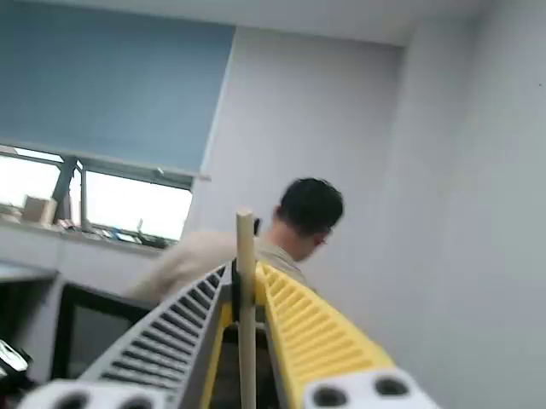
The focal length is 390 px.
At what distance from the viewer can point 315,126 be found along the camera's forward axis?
6.775 feet

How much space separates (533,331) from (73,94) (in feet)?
8.075

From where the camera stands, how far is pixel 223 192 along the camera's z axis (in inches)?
81.82

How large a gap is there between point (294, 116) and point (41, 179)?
155.8cm

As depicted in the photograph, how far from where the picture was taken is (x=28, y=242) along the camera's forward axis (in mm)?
2215

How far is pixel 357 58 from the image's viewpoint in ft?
6.946

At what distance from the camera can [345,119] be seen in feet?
6.728

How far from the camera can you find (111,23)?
239.4 cm

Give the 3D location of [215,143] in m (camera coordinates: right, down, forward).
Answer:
(-0.266, -0.308, 2.128)

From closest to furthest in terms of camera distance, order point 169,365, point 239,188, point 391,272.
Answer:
point 169,365 → point 391,272 → point 239,188

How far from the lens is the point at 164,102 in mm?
2244

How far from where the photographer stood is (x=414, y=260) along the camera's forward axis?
5.424 ft

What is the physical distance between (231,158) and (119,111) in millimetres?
746

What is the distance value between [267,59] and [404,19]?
0.734 m

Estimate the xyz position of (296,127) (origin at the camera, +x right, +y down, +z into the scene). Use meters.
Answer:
(0.175, -0.387, 2.079)

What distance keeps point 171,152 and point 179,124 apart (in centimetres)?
16.5

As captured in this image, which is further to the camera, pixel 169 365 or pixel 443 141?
pixel 443 141

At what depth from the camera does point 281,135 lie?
2084 mm

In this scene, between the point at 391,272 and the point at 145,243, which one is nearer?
the point at 391,272

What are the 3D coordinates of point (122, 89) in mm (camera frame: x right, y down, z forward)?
(-832, -651, 2292)

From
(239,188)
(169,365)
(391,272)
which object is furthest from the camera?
(239,188)

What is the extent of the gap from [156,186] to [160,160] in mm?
156

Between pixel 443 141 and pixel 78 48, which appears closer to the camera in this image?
pixel 443 141
